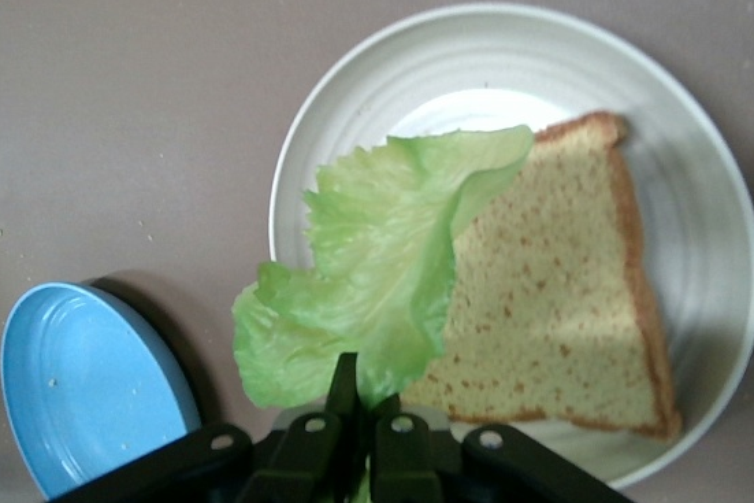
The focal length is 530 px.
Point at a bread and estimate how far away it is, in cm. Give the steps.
Position in the image: (554, 335)
Edges: (541, 418), (567, 122)
Span in the image = √((567 - 541)² + (418 - 122)²) = 297 px
Real span ≈ 11.3 cm
Distance = focal length × real span / span in the image = 530 × 11.3 / 297 = 20.2 cm
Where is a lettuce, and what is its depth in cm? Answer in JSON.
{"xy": [390, 206], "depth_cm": 15.9}
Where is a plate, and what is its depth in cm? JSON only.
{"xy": [472, 67], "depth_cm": 21.2}
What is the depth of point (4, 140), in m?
0.40
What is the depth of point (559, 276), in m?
0.19
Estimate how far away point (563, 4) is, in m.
0.20
